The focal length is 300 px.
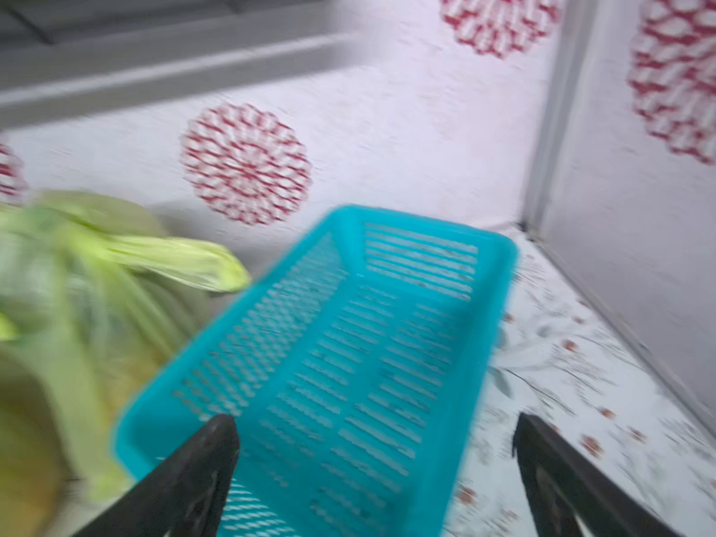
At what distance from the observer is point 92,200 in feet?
0.99

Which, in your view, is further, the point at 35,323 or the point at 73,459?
the point at 73,459

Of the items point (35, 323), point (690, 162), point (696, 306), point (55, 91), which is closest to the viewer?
point (35, 323)

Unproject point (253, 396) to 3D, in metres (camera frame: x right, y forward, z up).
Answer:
(-0.120, 0.362, -0.139)

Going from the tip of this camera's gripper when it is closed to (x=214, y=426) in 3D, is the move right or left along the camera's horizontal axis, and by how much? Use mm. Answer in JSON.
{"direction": "left", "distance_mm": 48}

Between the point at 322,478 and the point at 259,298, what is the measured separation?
0.615ft

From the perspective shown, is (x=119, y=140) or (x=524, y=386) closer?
(x=524, y=386)

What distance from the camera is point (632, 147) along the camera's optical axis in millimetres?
339

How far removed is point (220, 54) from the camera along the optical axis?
36.1 cm

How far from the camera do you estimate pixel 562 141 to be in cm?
41.6

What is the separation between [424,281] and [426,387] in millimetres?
140

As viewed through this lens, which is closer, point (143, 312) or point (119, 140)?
point (143, 312)

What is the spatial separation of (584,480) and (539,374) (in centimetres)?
31.2

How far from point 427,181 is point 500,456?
1.201ft

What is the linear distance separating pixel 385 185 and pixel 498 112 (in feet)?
0.64

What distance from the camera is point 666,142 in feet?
0.99

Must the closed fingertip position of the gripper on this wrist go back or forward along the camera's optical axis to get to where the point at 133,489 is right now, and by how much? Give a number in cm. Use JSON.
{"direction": "back", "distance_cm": 2.5}

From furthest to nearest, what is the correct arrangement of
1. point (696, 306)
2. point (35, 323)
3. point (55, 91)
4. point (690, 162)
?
1. point (55, 91)
2. point (696, 306)
3. point (690, 162)
4. point (35, 323)

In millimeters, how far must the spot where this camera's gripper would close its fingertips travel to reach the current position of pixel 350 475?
246

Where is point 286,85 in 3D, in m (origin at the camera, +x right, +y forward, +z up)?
(-0.090, 0.387, 0.219)

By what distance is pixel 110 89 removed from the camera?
1.225 ft

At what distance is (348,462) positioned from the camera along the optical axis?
30.6 centimetres

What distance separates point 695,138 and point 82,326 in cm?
58.8

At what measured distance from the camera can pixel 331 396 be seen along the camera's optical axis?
14.11 inches

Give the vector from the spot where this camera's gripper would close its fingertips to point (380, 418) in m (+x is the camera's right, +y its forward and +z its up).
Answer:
(0.018, 0.235, -0.104)

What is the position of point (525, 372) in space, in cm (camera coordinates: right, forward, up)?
(19.2, 33.4, -11.0)

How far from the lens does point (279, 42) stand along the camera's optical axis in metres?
0.36
